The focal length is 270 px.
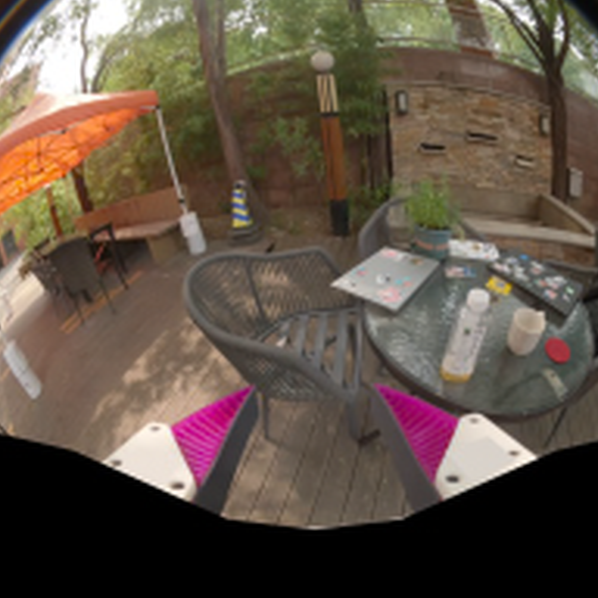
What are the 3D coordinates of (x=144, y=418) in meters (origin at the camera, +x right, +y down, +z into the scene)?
(-0.912, 0.714, 1.288)

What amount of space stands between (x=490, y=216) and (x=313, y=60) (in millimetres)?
3131

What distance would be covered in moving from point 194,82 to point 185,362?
3340 mm

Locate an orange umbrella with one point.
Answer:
(60, 147)

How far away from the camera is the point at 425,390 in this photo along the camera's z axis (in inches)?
19.27

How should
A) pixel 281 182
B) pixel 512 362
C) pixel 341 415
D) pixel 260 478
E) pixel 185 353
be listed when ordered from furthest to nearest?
pixel 281 182 → pixel 185 353 → pixel 341 415 → pixel 260 478 → pixel 512 362

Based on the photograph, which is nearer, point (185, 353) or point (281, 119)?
point (185, 353)

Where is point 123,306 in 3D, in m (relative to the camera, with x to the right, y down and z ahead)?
(-1.877, 0.113, 2.449)

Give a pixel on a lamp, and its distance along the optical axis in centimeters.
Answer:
(331, 129), 236.6 centimeters

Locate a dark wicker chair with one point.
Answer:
(281, 322)

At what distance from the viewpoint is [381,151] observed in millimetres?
3114

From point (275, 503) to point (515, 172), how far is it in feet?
14.589

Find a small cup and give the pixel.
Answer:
(527, 328)

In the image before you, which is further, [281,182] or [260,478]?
[281,182]

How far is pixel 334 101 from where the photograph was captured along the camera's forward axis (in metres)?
2.200

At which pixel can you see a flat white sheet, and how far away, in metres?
[384, 275], 0.828 metres

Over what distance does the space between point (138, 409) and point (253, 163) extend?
3.461 meters

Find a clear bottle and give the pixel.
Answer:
(468,331)

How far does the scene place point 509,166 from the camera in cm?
258.4

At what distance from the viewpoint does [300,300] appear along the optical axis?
4.163ft

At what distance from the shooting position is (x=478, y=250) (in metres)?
0.890

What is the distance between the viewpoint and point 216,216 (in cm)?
384.6

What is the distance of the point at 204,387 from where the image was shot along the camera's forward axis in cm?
149.9
